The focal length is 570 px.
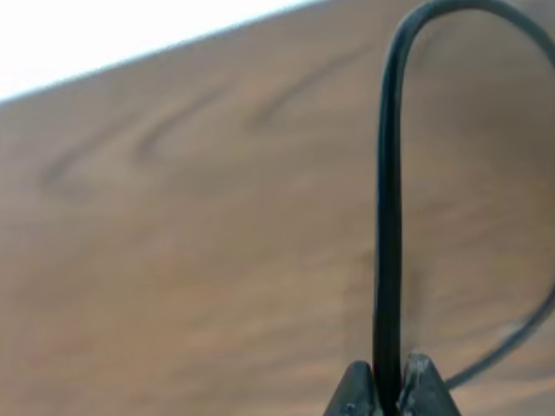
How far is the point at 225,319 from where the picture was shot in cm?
41.6

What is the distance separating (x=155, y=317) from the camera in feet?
1.439

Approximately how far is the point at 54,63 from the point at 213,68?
15.3 centimetres

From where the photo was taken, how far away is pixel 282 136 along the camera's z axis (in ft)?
1.481

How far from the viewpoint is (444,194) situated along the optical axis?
0.385 meters

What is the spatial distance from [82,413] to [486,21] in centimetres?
41.9

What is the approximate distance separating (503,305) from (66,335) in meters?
0.327

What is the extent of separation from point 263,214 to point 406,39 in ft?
0.585

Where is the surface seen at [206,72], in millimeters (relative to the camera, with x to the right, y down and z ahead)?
(-58, -117, 503)

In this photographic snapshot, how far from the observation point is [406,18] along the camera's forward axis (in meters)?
0.445

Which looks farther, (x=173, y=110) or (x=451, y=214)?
(x=173, y=110)

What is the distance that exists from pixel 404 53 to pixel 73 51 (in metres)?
0.296

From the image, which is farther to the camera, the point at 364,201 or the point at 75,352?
the point at 75,352

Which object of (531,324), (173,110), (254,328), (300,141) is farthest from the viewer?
(173,110)

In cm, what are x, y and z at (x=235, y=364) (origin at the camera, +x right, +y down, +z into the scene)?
(-2.7, 10.9, 40.2)

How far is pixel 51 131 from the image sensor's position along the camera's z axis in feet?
1.789

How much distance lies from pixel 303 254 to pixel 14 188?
28.1cm

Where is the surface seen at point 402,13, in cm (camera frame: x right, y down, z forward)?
(10.2, -15.8, 44.9)

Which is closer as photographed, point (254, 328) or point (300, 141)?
point (254, 328)

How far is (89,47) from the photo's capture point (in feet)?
1.749

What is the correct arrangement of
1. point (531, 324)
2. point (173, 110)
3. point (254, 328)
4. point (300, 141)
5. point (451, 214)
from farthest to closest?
point (173, 110) > point (300, 141) > point (254, 328) > point (451, 214) > point (531, 324)

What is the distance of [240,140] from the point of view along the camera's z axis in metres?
0.464

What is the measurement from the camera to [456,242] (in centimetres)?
37.0
